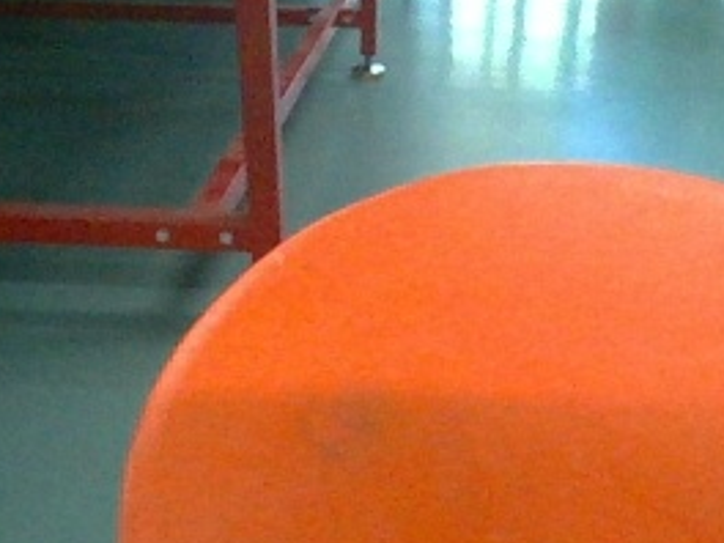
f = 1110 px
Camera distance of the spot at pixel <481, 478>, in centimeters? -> 6.3
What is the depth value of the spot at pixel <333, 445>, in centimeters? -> 6.3
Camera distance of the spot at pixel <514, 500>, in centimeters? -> 6.3
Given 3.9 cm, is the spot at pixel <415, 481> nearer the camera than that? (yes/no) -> no
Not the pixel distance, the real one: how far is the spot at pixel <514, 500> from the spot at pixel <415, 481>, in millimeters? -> 6
